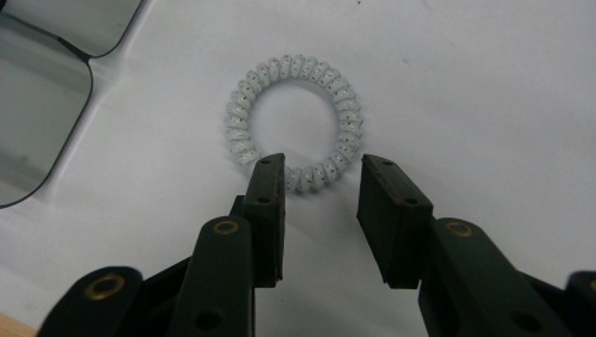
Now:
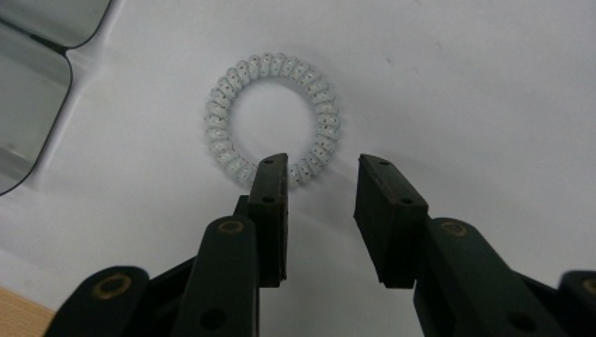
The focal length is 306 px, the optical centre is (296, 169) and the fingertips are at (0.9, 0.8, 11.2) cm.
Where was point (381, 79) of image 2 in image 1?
[399, 78]
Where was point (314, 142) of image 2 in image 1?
[338, 140]
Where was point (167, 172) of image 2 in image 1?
[186, 177]
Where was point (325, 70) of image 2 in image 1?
[344, 71]
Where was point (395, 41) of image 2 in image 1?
[410, 42]
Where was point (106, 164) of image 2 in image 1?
[121, 173]
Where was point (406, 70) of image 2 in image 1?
[423, 69]
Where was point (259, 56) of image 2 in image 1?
[278, 58]
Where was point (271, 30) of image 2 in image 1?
[289, 35]
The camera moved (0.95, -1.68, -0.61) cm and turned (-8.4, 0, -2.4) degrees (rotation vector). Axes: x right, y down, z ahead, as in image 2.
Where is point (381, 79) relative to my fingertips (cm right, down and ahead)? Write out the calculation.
In image 1: (399, 78)
Lens distortion: small
Corrected for the turn = (399, 78) rotated by (8.4, 0, 2.4) degrees = (410, 31)
Shift in y = 31 - 79 = -48 px
Pixels from centre = 31 - 169 = -138 px
Depth = (focal length * move down - pixels from centre * move ahead) / shift = (306 * (-1.68) - (-138) * (-0.61)) / (-48) = (-514.08 - 84.18) / (-48) = -598.26 / (-48) = 12.5 cm
Right of the camera = (x - centre x) * depth / focal length = (381 - 296) * 12.5 / 306 = 3.5 cm
Down from the camera = (y - centre y) * depth / focal length = (79 - 169) * 12.5 / 306 = -3.7 cm
Offset = (right, down, depth) - fingertips = (3.5, -3.7, 12.5) - (0.9, 0.8, 11.2) = (2.6, -4.5, 1.3) cm
Between the fingers? no
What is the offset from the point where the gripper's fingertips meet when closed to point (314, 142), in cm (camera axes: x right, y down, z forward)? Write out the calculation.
In image 1: (338, 140)
Lens distortion: small
Corrected for the turn = (338, 140) rotated by (8.4, 0, 2.4) degrees = (341, 96)
Shift in y = 96 - 142 = -46 px
Pixels from centre = 96 - 169 = -73 px
Depth = (focal length * move down - pixels from centre * move ahead) / shift = (306 * (-1.68) - (-73) * (-0.61)) / (-46) = (-514.08 - 44.53) / (-46) = -558.61 / (-46) = 12.1 cm
Right of the camera = (x - centre x) * depth / focal length = (314 - 296) * 12.1 / 306 = 0.7 cm
Down from the camera = (y - centre y) * depth / focal length = (142 - 169) * 12.1 / 306 = -1.1 cm
Offset = (right, down, depth) - fingertips = (0.7, -1.1, 12.1) - (0.9, 0.8, 11.2) = (-0.2, -1.9, 0.9) cm
Between the fingers? maybe
